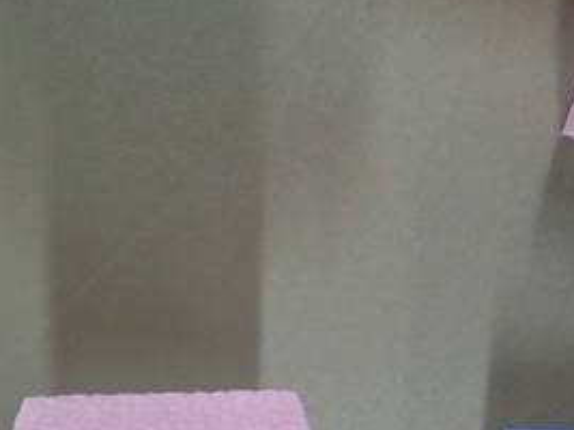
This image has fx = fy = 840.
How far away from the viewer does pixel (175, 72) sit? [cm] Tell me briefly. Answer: 24.5 centimeters, roughly.
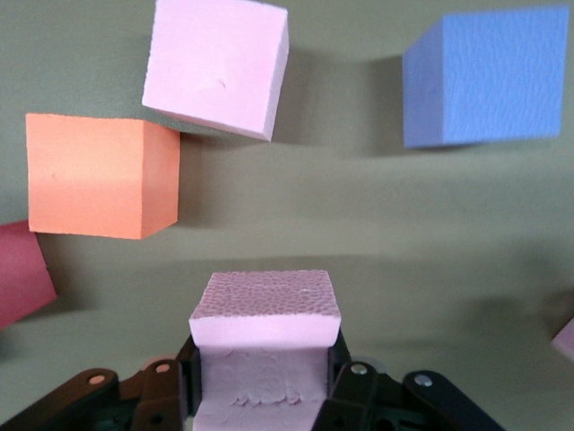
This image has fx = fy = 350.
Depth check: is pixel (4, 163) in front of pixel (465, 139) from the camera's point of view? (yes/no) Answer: No.
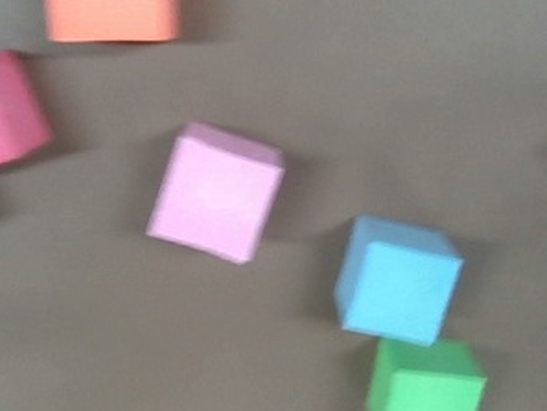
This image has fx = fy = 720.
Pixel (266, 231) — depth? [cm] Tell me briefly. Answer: Close to 49.5 centimeters.
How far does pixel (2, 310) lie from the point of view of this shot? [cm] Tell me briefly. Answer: Around 50.5 centimeters.
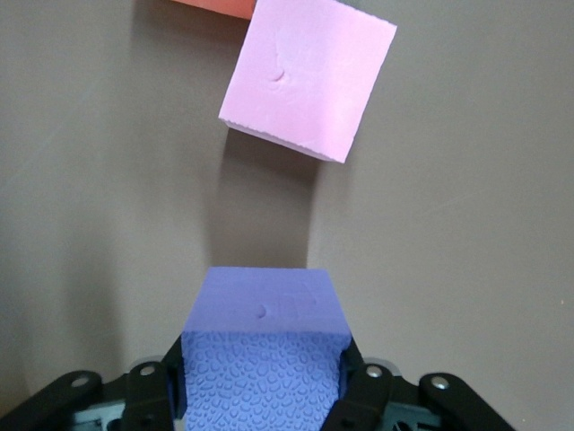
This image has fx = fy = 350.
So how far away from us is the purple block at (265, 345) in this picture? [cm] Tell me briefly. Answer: About 13.4 centimeters.
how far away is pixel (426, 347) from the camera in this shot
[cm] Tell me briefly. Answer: Maybe 24.9 centimeters.
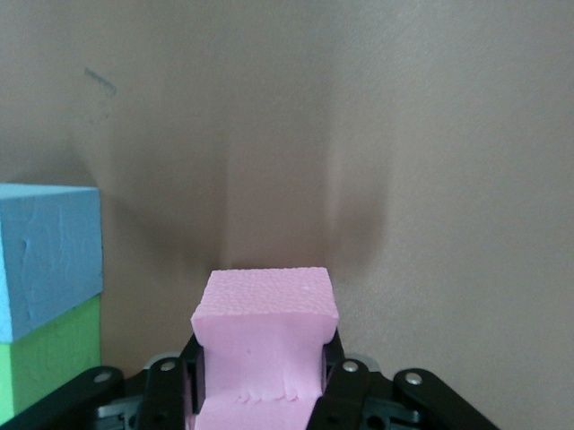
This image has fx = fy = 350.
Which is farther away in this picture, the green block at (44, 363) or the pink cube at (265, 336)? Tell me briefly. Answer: Farther: the green block
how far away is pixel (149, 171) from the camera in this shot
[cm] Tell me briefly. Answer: Somewhere near 18.5 centimeters.
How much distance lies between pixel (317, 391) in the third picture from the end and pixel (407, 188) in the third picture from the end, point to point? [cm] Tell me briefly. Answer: Best guess: 16.6 centimeters.
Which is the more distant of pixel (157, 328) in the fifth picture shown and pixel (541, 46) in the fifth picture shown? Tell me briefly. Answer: Looks like pixel (157, 328) in the fifth picture shown.
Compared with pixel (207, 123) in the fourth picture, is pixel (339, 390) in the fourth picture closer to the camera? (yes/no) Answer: Yes.
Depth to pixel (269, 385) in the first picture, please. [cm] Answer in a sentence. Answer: Its depth is about 25.3 centimeters.
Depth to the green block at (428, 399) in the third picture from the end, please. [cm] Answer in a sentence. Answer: Its depth is about 46.1 centimeters.
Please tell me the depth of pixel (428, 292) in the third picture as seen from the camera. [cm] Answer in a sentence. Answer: Its depth is about 44.3 centimeters.
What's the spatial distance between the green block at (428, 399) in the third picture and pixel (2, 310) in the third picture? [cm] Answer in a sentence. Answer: It comes to 30.3 centimeters.
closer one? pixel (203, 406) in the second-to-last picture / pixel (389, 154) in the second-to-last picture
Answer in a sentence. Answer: That would be pixel (203, 406) in the second-to-last picture.
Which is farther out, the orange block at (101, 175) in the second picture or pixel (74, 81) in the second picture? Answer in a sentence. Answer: Pixel (74, 81) in the second picture sits farther back.
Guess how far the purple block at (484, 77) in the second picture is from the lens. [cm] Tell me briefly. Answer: About 17.1 centimeters.
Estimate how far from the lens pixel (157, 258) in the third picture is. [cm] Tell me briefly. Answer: Roughly 49.8 centimeters.
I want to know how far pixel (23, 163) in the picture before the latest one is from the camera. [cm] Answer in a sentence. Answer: That's 20.3 centimeters.
